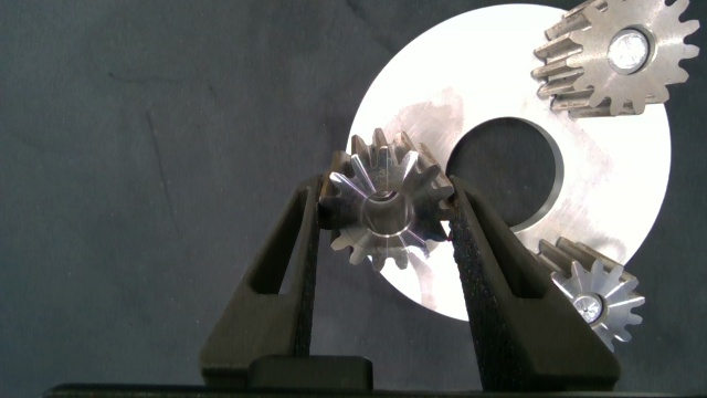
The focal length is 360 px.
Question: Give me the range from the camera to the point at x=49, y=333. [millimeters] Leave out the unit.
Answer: 183

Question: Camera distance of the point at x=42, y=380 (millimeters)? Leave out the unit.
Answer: 189

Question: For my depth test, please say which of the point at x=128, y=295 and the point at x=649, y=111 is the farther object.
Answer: point at x=128, y=295

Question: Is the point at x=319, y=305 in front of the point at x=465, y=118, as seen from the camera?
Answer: No

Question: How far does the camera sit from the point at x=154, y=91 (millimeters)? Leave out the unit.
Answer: 156

